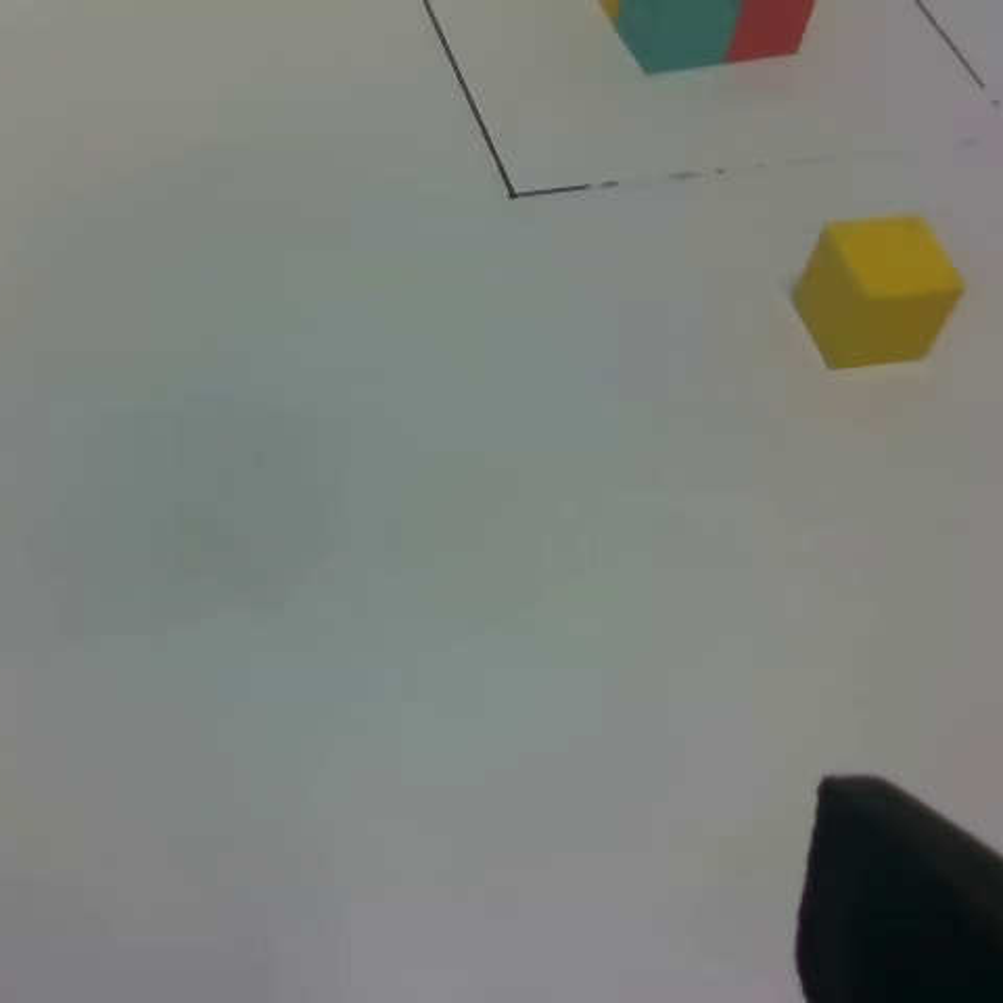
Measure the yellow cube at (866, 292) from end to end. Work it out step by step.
Physical span ~ 6.2 cm
Opposite edges: (794, 299), (963, 284)
Span in the image = sqrt((963 - 794)**2 + (299 - 284)**2) = 170 px
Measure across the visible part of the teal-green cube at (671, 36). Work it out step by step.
Physical span ~ 5.0 cm
Opposite edges: (621, 36), (732, 36)
Span in the image = 732 - 621 = 111 px
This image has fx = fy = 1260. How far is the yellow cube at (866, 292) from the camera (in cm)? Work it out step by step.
Distance from the camera = focal length * physical span / span in the image = 1260 * 6.2 / 170 = 46.0 cm
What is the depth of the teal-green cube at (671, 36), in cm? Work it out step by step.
Distance from the camera = focal length * physical span / span in the image = 1260 * 5.0 / 111 = 56.8 cm
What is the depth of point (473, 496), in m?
0.446
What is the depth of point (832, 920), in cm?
10.3
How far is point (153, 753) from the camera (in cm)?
38.4
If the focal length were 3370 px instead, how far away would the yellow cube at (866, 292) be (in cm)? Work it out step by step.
Distance from the camera = focal length * physical span / span in the image = 3370 * 6.2 / 170 = 122.9 cm
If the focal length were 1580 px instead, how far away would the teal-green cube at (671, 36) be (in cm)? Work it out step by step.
Distance from the camera = focal length * physical span / span in the image = 1580 * 5.0 / 111 = 71.2 cm
